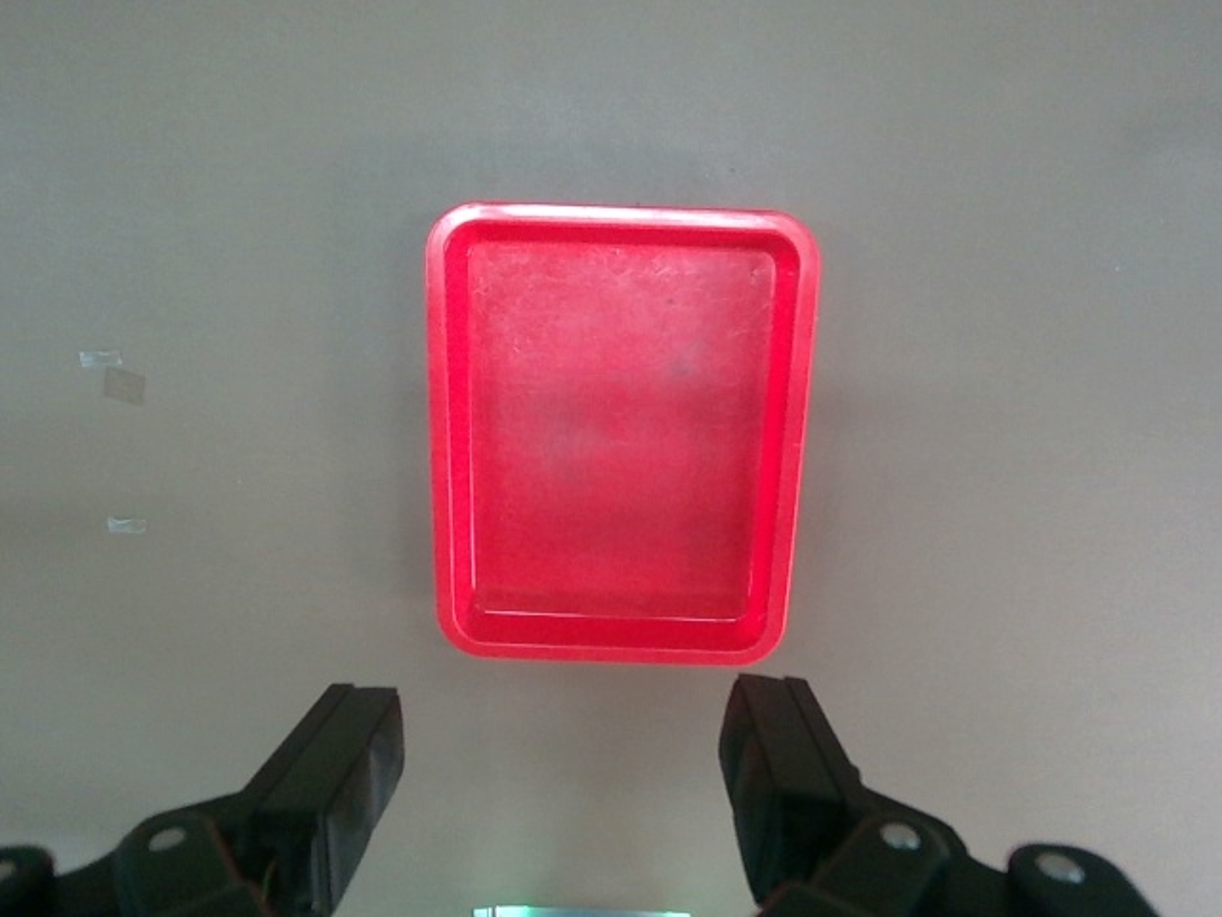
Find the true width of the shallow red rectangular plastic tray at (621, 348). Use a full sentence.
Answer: Measured across, the shallow red rectangular plastic tray at (621, 348) comes to 26.4 centimetres.
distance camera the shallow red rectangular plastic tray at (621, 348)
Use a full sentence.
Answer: From the look of it, the shallow red rectangular plastic tray at (621, 348) is 53.7 centimetres from the camera.
